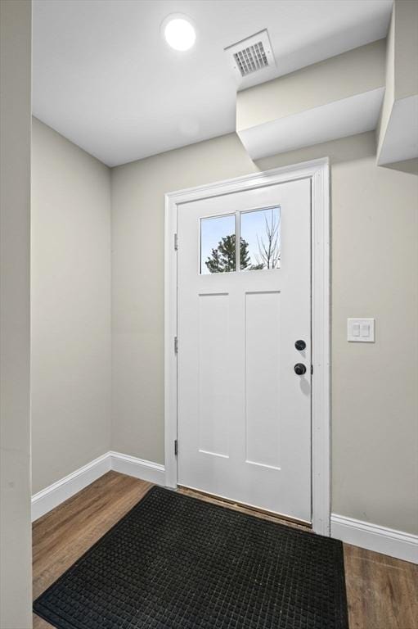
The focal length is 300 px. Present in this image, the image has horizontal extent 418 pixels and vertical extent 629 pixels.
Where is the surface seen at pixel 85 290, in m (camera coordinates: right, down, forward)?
(-0.91, -0.18, 2.24)

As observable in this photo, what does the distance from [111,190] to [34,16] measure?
1.24 m

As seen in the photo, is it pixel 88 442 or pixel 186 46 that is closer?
pixel 186 46

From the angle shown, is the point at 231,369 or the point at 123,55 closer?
the point at 123,55

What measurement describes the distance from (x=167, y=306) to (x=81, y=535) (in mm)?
1452

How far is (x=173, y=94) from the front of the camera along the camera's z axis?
5.49 ft

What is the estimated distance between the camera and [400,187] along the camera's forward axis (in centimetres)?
156

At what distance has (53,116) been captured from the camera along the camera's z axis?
186cm

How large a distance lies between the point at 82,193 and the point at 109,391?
153 cm

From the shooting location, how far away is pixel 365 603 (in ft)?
4.32

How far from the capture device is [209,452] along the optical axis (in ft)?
6.82

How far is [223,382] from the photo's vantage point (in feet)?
6.67

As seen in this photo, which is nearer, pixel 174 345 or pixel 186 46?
pixel 186 46

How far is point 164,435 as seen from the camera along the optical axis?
2.21 meters

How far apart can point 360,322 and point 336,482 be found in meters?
0.91

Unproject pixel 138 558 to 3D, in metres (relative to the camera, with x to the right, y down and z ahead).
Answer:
(-0.36, 1.25, 1.56)

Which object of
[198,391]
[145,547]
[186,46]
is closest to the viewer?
[186,46]

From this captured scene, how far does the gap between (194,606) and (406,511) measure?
1119mm

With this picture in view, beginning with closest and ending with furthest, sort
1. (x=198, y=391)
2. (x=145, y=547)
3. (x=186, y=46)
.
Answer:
(x=186, y=46) < (x=145, y=547) < (x=198, y=391)

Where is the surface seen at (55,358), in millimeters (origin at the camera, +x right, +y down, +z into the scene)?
(-1019, 290, 2012)

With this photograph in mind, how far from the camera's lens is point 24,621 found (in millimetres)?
622

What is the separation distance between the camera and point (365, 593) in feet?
4.46

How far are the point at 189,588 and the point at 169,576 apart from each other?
0.11 m
